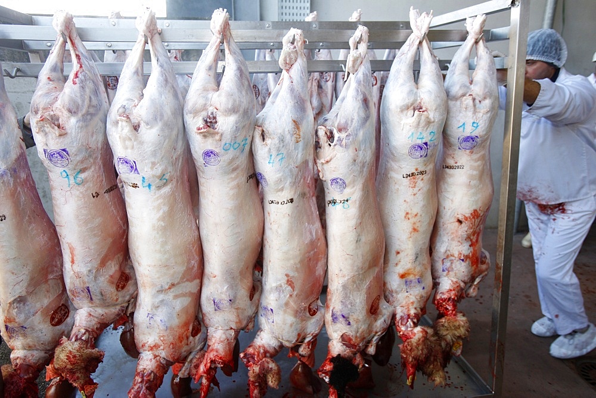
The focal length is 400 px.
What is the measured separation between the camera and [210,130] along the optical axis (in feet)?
5.04

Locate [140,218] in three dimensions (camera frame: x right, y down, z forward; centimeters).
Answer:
(-65, 8, 165)

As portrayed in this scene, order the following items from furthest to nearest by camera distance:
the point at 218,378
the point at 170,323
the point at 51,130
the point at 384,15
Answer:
1. the point at 384,15
2. the point at 218,378
3. the point at 170,323
4. the point at 51,130

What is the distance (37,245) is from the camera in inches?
66.4

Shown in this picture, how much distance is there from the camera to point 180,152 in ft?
5.37

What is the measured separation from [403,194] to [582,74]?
520 cm

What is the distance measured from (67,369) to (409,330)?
1.52m

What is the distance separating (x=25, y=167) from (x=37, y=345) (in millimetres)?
782

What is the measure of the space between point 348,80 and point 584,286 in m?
4.19

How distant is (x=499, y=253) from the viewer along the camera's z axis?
2.09 meters

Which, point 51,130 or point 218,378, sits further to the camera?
point 218,378

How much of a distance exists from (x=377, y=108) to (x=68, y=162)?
1.69m

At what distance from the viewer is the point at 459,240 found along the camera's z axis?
6.80ft

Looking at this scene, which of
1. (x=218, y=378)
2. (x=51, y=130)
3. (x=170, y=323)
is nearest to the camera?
(x=51, y=130)

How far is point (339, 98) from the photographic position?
176 centimetres

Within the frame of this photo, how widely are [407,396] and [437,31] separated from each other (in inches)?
80.1

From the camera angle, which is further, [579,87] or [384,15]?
[384,15]

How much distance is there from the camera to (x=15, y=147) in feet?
5.10

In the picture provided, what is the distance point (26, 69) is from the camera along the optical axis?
1.78 meters

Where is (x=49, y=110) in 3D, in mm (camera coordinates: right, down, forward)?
(-933, -332, 1498)

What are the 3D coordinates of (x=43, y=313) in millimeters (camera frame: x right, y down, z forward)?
(-1109, 499, 1739)

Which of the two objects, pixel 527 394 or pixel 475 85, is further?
pixel 527 394

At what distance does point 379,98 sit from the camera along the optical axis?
261 cm
